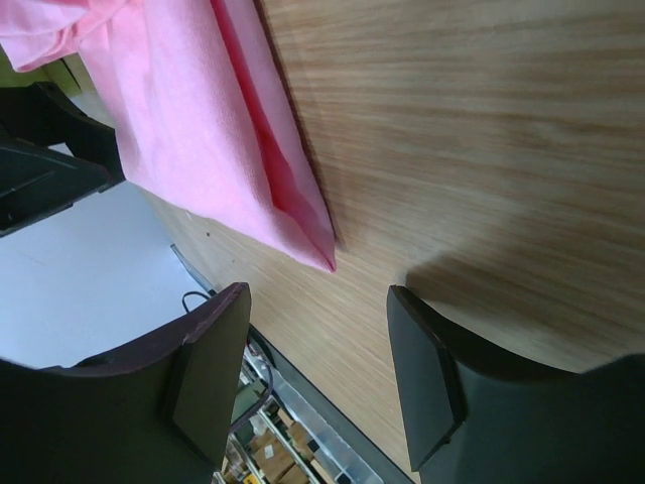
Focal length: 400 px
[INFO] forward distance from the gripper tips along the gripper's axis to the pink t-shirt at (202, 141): 4 centimeters
